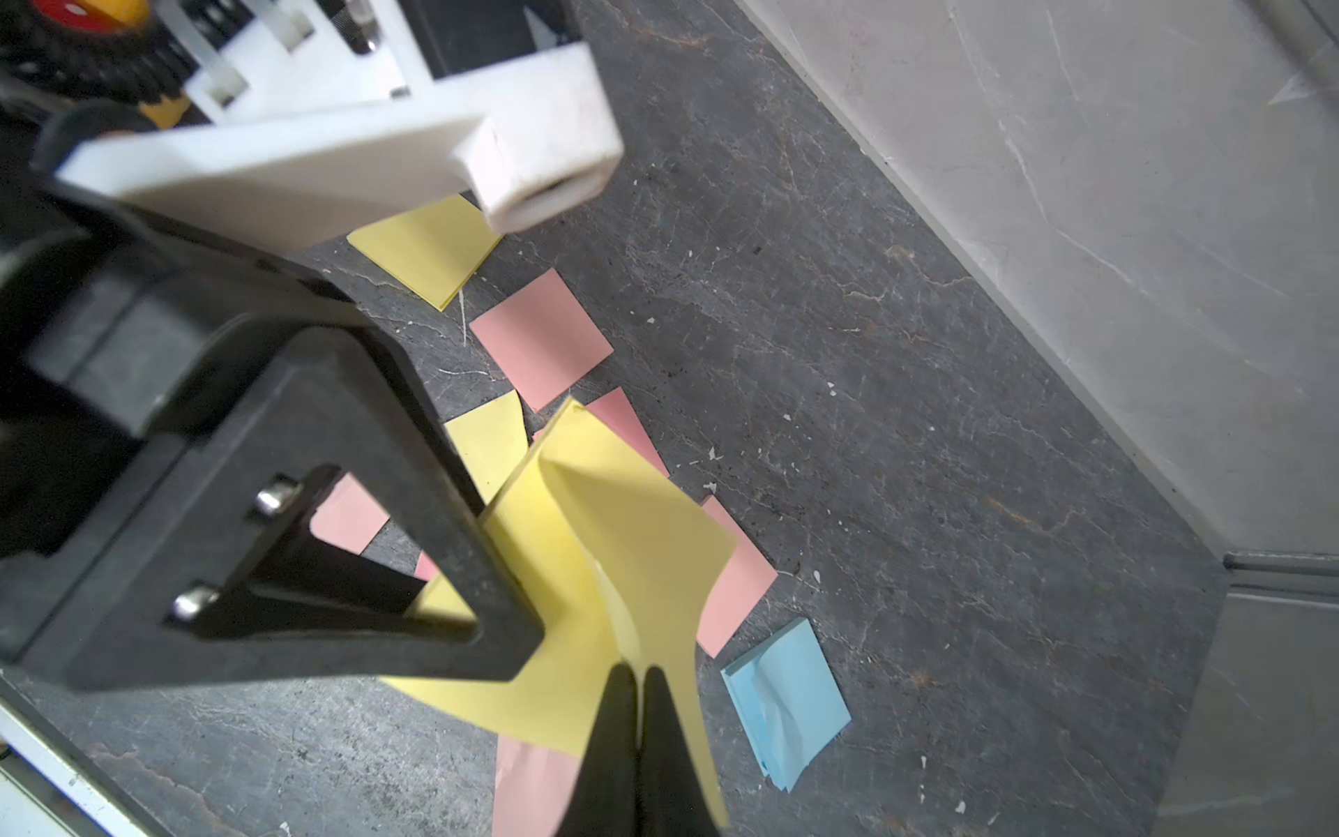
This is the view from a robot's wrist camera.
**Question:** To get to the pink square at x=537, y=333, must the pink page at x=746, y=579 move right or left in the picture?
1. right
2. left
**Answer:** 2.

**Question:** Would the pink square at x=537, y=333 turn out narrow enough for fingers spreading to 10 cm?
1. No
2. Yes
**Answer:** 2.

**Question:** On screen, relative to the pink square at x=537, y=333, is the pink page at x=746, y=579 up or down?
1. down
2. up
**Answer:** 1.

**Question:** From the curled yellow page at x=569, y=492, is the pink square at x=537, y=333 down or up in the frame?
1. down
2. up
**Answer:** 2.

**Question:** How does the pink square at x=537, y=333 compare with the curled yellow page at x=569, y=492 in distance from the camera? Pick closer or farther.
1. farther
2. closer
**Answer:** 1.

